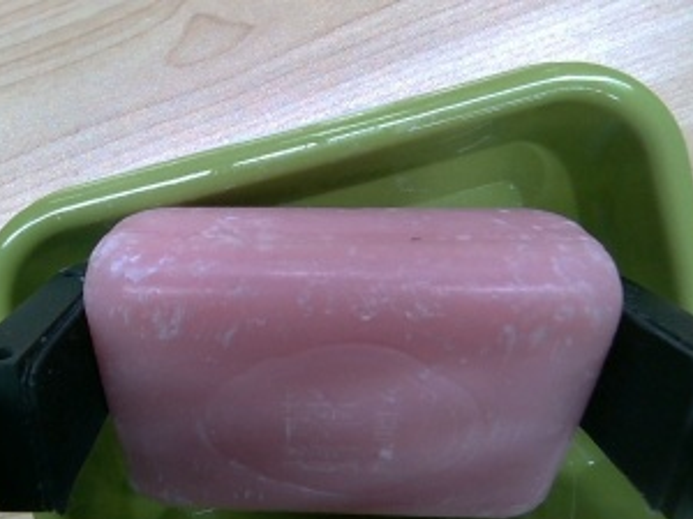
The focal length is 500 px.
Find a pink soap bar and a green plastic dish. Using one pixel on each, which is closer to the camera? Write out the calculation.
Pink soap bar: at (352, 351), depth ≈ 6.9 cm
Green plastic dish: at (553, 137), depth ≈ 9.8 cm
Compare the depths: 6.9 < 9.8
Answer: pink soap bar
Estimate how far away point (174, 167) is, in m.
0.088
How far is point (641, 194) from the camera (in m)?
0.089
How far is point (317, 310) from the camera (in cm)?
6.7
